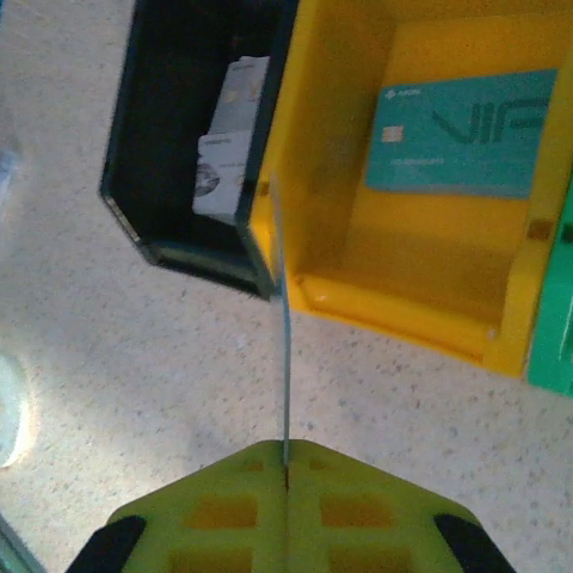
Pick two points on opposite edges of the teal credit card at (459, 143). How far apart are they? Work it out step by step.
Physical size ≈ 5.5 cm
Endpoints: (457, 192), (463, 80)
Size in pixels = √((463 - 457)² + (192 - 80)²) = 112 px
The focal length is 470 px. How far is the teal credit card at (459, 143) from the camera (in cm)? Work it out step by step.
Depth = focal length · physical size / size in pixels = 470 · 5.5 / 112 = 23.1 cm
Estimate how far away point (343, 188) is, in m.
0.247
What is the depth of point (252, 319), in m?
0.310
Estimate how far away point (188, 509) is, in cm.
6.7
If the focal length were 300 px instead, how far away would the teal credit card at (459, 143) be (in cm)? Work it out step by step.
Depth = focal length · physical size / size in pixels = 300 · 5.5 / 112 = 14.7 cm
